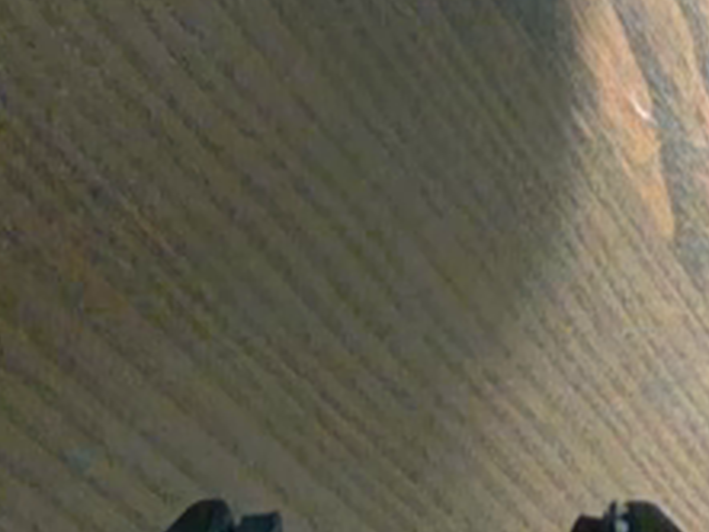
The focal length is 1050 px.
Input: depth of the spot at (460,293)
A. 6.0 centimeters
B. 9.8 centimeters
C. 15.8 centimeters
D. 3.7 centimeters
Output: C.
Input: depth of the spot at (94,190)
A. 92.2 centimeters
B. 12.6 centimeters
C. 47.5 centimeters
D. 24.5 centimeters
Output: B.
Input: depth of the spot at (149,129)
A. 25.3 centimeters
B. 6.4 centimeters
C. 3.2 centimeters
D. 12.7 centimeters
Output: D.
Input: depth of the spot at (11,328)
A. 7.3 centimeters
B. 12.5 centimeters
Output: B.
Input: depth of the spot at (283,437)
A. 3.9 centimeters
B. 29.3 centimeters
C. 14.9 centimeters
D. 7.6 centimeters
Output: C.
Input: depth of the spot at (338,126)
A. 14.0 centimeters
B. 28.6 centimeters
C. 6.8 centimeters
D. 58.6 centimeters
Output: A.
